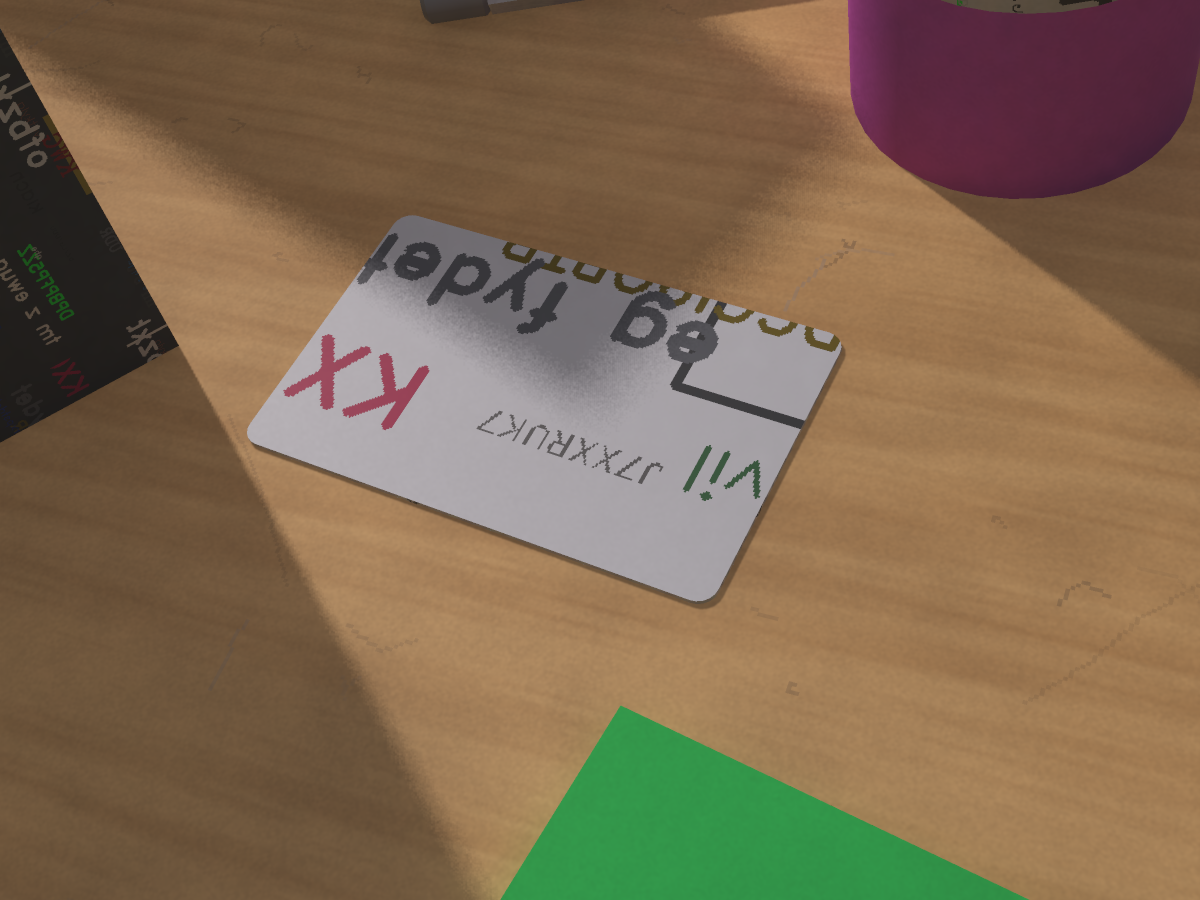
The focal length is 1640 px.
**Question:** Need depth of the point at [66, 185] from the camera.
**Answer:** about 9.9 in

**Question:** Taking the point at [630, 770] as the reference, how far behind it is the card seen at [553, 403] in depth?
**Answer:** about 1.7 in

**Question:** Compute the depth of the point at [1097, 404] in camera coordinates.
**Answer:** about 9.9 in

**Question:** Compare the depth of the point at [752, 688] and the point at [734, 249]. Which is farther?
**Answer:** the point at [734, 249]

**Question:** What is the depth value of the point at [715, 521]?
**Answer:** about 9.8 in

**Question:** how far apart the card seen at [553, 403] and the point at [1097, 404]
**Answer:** about 3.4 in

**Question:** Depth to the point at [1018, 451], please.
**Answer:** about 9.8 in

